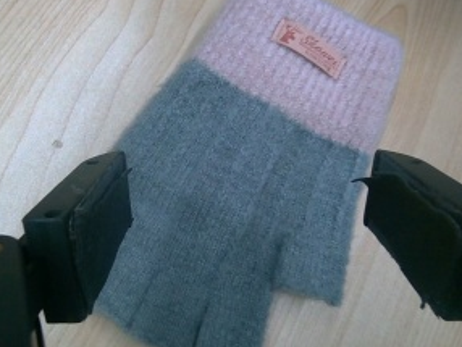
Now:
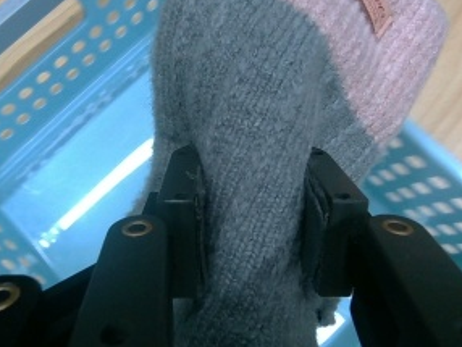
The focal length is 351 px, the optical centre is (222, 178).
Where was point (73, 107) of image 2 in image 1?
out of view
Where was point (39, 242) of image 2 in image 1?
out of view
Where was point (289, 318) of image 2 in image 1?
moved
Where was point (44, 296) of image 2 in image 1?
on the gripper
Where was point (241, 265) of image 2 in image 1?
moved
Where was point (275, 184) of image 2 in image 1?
moved
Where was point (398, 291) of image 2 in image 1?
on the gripper
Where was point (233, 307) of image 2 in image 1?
moved
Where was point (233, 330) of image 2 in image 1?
moved
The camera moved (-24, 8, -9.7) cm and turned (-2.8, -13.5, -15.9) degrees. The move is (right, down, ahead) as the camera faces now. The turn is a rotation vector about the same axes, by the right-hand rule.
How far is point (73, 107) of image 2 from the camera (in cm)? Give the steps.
Same point in image 1: out of view, so can't triangulate
Estimated depth ≈ 26.1 cm
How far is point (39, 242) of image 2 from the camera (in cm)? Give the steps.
Same point in image 1: out of view, so can't triangulate
Estimated depth ≈ 24.4 cm
